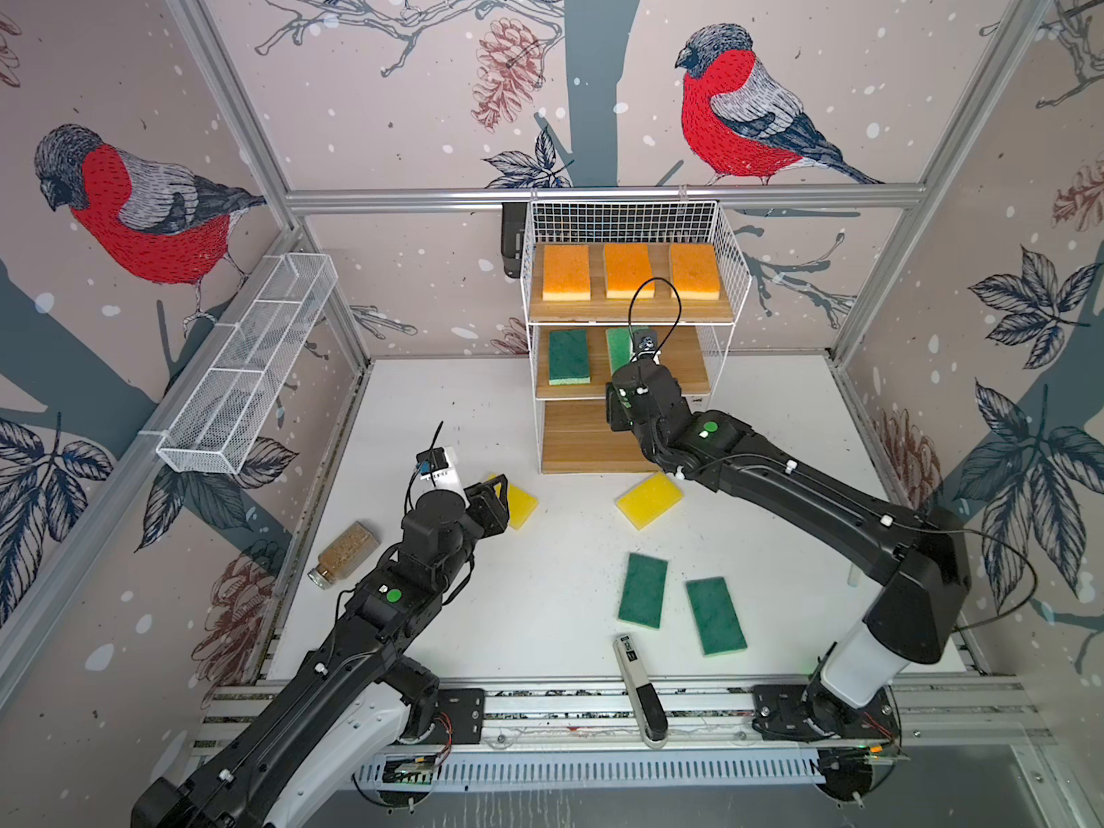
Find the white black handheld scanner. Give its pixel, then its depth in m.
(652, 722), 0.692 m
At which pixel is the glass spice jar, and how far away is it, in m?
(352, 547), 0.878 m
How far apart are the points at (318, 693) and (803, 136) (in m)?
1.07
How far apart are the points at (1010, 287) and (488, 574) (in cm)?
95.7
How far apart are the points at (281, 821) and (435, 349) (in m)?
0.95
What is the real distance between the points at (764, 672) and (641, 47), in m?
1.01
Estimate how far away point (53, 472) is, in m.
0.55
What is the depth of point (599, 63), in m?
0.82
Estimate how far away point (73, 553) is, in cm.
53.6
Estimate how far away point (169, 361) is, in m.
0.71
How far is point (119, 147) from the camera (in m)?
0.63
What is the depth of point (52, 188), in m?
0.56
